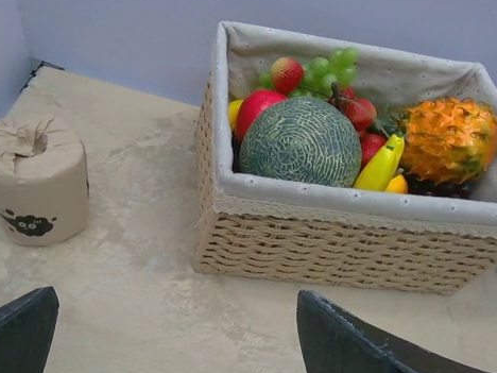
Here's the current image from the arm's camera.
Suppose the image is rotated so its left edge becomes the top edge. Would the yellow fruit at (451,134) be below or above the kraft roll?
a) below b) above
a

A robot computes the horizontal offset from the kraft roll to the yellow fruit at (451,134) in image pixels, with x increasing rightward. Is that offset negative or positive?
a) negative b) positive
b

